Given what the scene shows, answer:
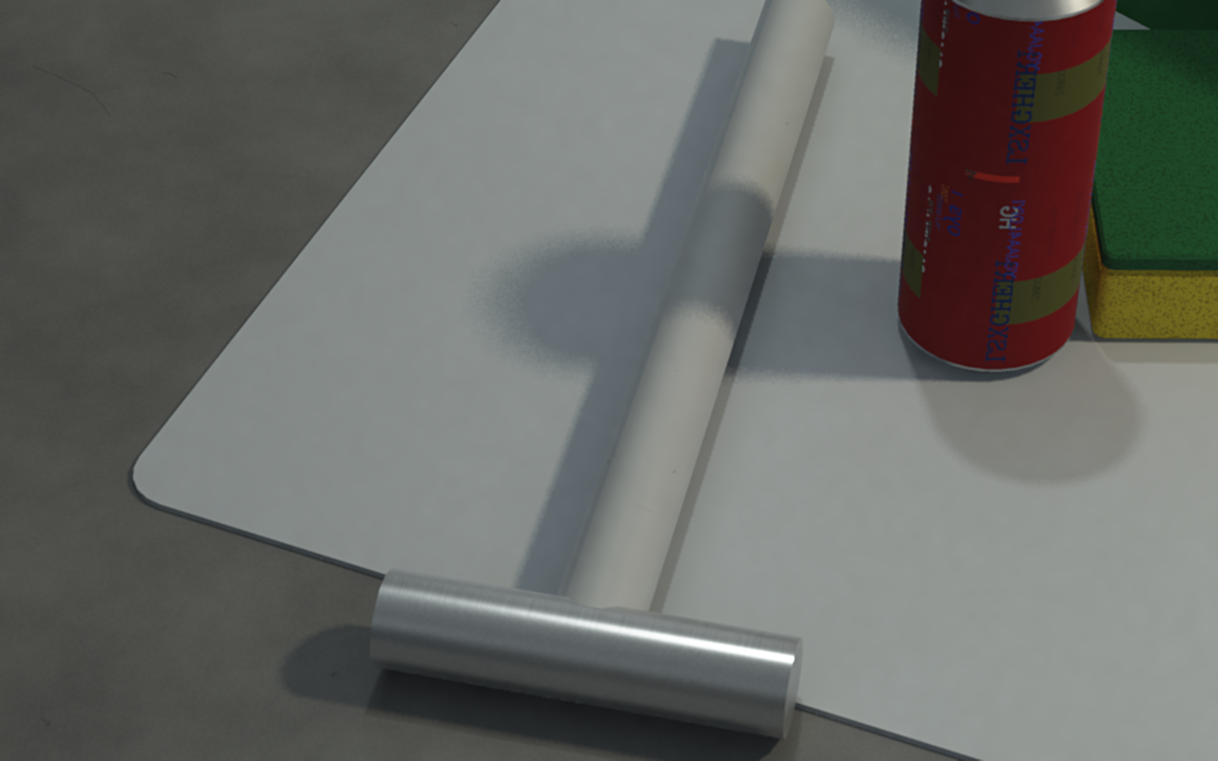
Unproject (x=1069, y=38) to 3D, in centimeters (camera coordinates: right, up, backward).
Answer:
(12.3, 9.2, -80.2)

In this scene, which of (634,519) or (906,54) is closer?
(634,519)

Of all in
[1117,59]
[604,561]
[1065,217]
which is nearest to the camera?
[604,561]

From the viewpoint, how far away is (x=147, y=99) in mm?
991

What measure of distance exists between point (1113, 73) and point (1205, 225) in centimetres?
7.8

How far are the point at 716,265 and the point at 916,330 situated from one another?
0.204 feet

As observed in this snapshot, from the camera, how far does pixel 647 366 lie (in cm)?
85.3

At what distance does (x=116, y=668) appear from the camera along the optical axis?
0.802m

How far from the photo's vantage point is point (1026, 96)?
2.663 ft

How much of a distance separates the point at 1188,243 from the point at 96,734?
344 mm

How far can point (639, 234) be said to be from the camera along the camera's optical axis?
36.76 inches

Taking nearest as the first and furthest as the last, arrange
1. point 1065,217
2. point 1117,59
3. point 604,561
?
point 604,561 → point 1065,217 → point 1117,59

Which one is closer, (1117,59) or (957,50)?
(957,50)

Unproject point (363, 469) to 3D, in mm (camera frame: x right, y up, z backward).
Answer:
(-70, -25, -855)

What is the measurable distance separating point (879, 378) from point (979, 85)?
108mm

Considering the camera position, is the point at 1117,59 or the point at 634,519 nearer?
the point at 634,519

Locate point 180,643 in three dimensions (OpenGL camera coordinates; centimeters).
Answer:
(-11.6, -7.1, -80.8)

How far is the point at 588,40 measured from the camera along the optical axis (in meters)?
1.011

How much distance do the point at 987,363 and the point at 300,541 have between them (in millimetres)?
207

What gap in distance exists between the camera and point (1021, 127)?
81.9 centimetres

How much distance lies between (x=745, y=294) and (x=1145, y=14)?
0.695 feet

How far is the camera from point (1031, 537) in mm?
833

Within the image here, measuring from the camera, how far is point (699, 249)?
888 millimetres
